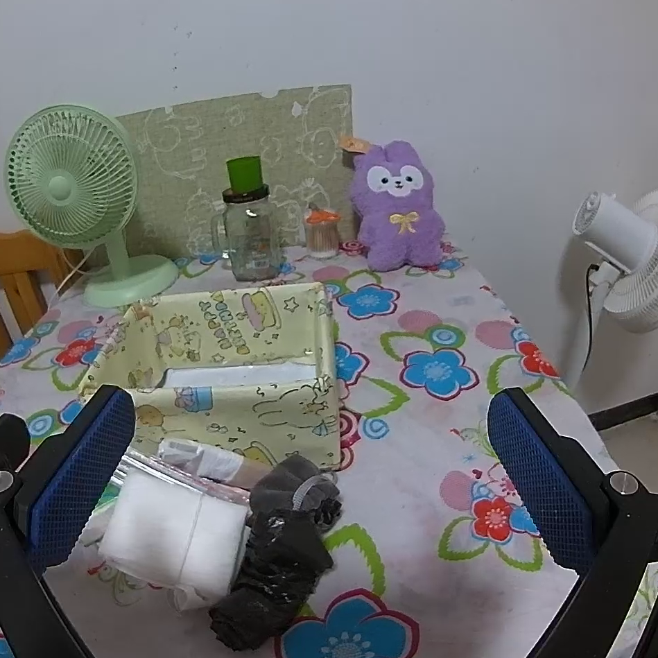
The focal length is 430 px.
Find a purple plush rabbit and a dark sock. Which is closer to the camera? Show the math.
Purple plush rabbit: at (397, 210), depth ≈ 64.1 cm
Dark sock: at (293, 487), depth ≈ 26.9 cm
Comparison: 26.9 < 64.1
Closer to the camera: dark sock
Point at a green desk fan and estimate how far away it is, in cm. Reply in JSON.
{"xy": [78, 203], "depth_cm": 52.4}
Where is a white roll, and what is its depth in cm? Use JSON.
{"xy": [196, 460], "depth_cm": 28.3}
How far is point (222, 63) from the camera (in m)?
0.663
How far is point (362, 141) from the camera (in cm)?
71.4
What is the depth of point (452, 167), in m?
0.742
